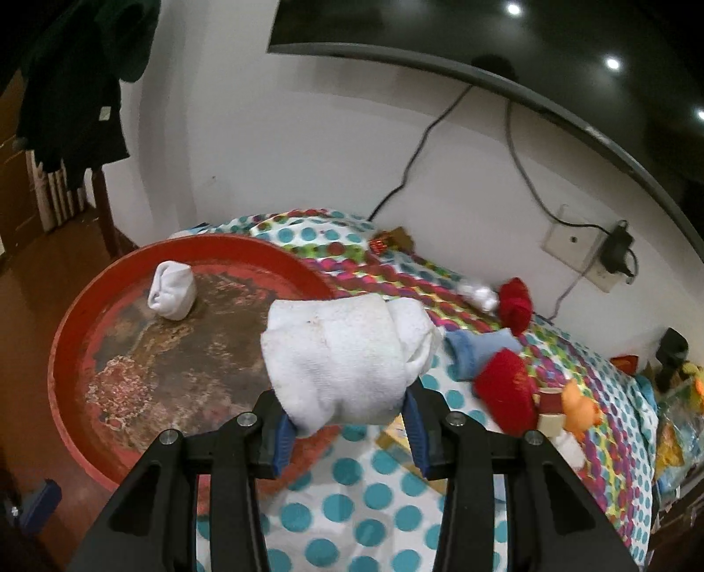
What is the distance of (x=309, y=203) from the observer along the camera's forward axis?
52.4cm

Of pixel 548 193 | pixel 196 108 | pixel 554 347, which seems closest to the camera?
pixel 548 193

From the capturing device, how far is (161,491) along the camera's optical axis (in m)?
0.040

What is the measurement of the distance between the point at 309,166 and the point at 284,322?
46.0cm

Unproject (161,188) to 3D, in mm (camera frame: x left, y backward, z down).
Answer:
(681, -738, -396)

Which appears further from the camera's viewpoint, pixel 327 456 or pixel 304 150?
pixel 304 150

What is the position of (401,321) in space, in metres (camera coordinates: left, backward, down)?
(-0.021, -0.109, 0.009)

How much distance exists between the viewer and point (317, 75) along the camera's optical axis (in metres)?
0.362

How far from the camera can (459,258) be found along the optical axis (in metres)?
0.446

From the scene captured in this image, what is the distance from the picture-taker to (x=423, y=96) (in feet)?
1.053

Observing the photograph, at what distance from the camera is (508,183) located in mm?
339

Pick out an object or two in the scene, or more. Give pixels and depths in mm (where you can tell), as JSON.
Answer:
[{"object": "red sock", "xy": [504, 390], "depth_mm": 234}, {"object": "rolled white sock", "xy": [346, 357], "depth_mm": 94}, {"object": "red tray", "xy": [66, 352]}, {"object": "blue sock", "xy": [473, 352], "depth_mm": 278}, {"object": "orange toy", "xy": [581, 412]}]

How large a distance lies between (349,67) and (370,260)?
0.345 m

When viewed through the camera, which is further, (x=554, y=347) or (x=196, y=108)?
(x=196, y=108)

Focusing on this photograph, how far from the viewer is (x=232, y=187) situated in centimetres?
59.3

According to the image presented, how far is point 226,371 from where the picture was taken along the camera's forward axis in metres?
0.232

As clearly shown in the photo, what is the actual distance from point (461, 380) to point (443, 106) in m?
0.387
